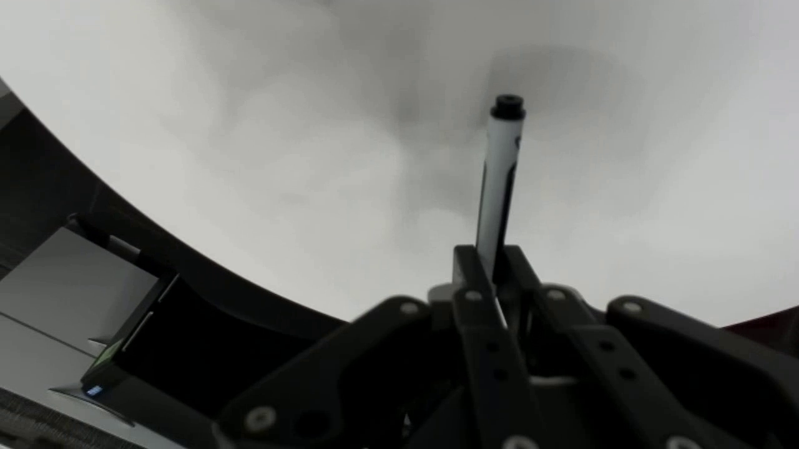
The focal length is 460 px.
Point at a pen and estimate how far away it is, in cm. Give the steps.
Pixel: (500, 169)
Edge pixels: (481, 183), (512, 188)
Size in pixels = √((512 - 481)² + (188 - 183)²) = 31 px
Real size ≈ 1.0 cm
Distance from the camera = focal length × real size / size in pixels = 460 × 1.0 / 31 = 14.8 cm
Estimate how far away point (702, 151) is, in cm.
23.7
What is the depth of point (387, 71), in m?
0.235
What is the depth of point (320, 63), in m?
0.237
